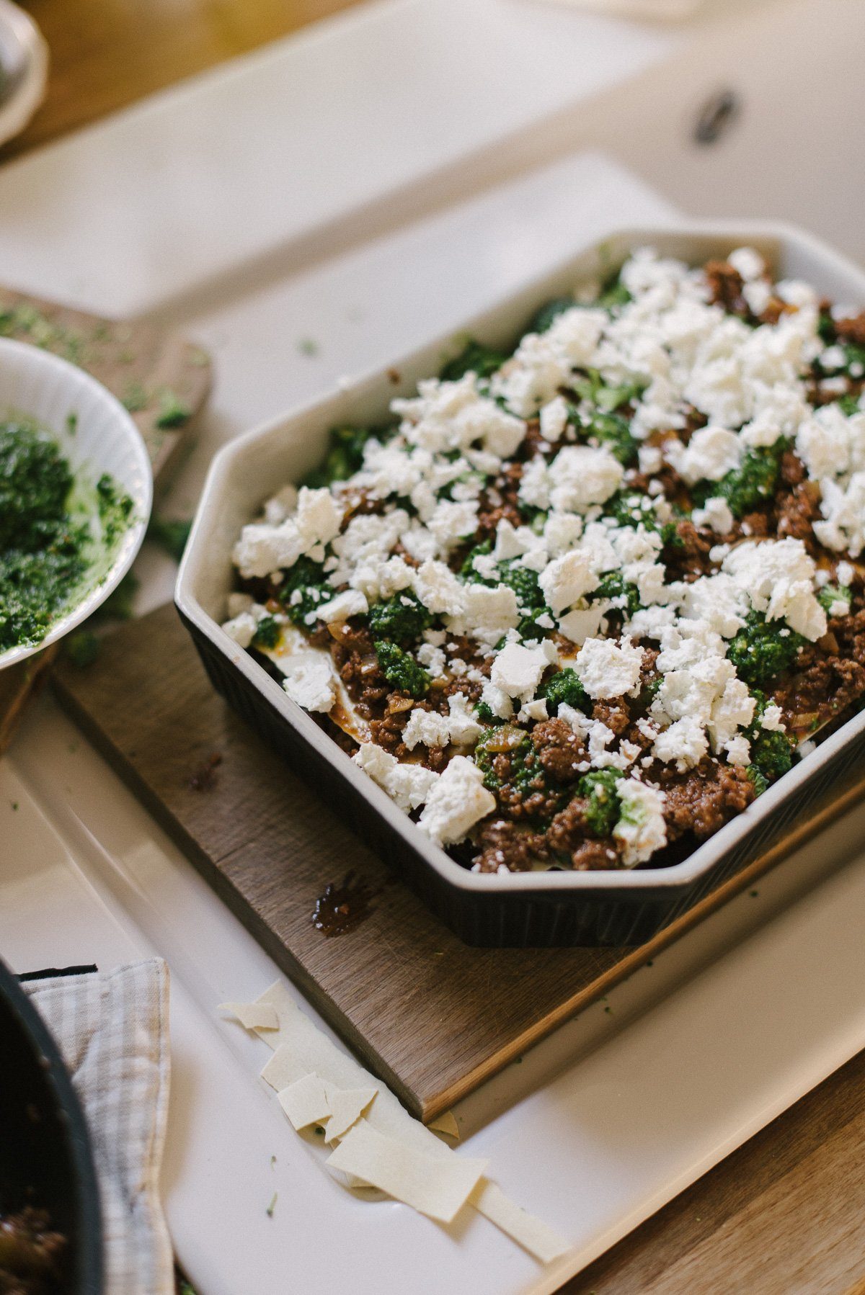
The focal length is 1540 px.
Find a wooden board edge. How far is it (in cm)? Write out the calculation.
Pixel: (238, 903)
Endpoints: (51, 678), (424, 1116)
Size in pixels = sqrt((424 - 51)^2 + (1116 - 678)^2) = 575 px
True size: about 20.0 cm
Distance = focal length * true size / size in pixels = 1540 * 20.0 / 575 = 53.6 cm
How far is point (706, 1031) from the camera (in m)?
0.513
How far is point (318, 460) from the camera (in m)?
0.593
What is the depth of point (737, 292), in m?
0.628
